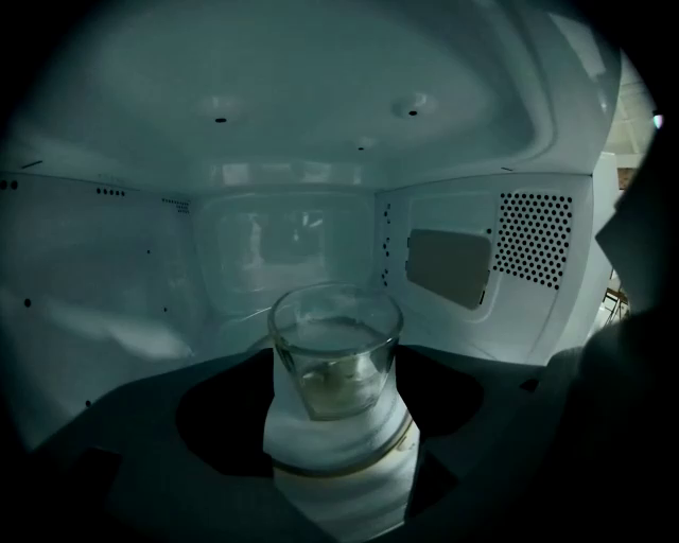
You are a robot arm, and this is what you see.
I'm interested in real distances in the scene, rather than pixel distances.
dist point (436,265) to point (401,217)? No need to be exact. Tell me briefly.
It's about 9 cm.
How much distance separates the camera from point (399,128)? No need to be exact. Tell me briefly.
Its depth is about 10 cm.
Please give distance of point (447,173) from point (458,167). No need to be exact. Tell me briefly.
It's about 2 cm.
